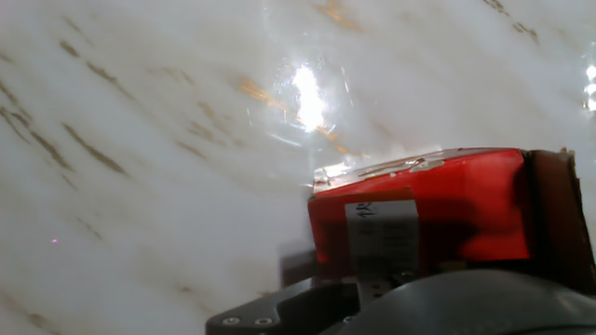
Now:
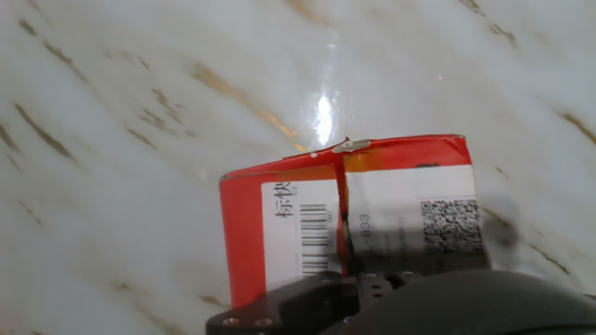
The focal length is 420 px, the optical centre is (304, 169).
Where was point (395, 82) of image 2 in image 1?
[428, 82]
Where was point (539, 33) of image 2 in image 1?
[559, 29]
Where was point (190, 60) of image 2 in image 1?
[232, 73]
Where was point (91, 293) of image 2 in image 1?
[156, 298]
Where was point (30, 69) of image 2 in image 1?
[74, 89]
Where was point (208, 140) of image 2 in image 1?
[255, 147]
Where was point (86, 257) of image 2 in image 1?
[148, 265]
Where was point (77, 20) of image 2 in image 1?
[117, 39]
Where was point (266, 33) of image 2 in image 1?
[304, 43]
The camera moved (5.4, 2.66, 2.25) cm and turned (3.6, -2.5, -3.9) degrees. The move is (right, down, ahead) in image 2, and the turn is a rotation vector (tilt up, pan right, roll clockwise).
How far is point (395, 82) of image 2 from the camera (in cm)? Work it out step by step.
Match in image 1: (428, 82)
Lens distortion: small
Without the rotation = (428, 82) rotated by (-3.6, 2.5, 3.9) degrees = (452, 117)
Parallax in x = 452 − 395 = 57 px
Pixels from centre = 452 − 304 = 148 px
Depth = (focal length × move right − pixels from centre × move ahead) / parallax = (420 × 5.4 − 148 × 2.25) / 57 = (2268 − 333) / 57 = 1935 / 57 = 33.9 cm
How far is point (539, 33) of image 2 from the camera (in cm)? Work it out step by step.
Match in image 1: (559, 29)
Lens distortion: small
Without the rotation = (559, 29) rotated by (-3.6, 2.5, 3.9) degrees = (588, 73)
Parallax in x = 588 − 539 = 49 px
Pixels from centre = 588 − 304 = 284 px
Depth = (focal length × move right − pixels from centre × move ahead) / parallax = (420 × 5.4 − 284 × 2.25) / 49 = (2268 − 639) / 49 = 1629 / 49 = 33.2 cm
